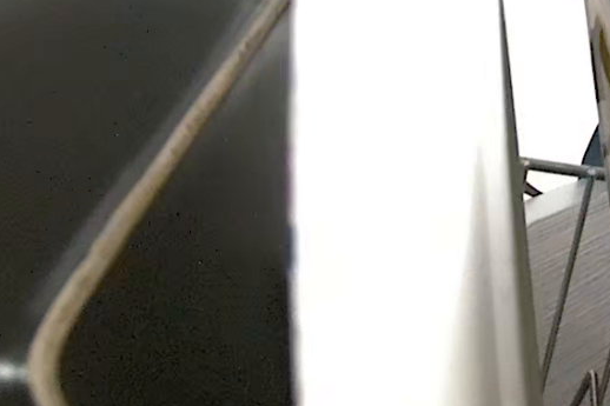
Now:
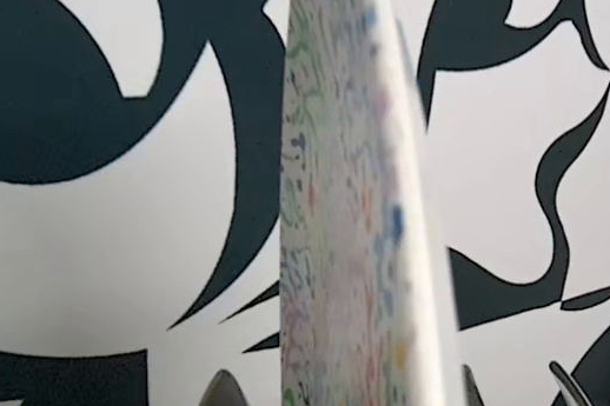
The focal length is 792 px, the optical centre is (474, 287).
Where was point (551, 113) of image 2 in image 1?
out of view
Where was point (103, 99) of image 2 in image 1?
out of view
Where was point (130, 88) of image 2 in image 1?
out of view
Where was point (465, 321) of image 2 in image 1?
out of view
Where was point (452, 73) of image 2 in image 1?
out of view
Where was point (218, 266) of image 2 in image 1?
out of view
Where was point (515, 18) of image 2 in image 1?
out of view
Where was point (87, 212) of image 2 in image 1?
out of view
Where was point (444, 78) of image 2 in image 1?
out of view
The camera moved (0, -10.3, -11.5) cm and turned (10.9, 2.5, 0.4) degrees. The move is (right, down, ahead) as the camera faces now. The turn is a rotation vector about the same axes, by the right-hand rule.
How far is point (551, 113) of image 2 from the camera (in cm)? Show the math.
Match in image 1: out of view, so can't triangulate
Estimated depth: about 52.5 cm
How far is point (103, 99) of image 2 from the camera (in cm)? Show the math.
Match in image 1: out of view, so can't triangulate
Estimated depth: about 32.6 cm
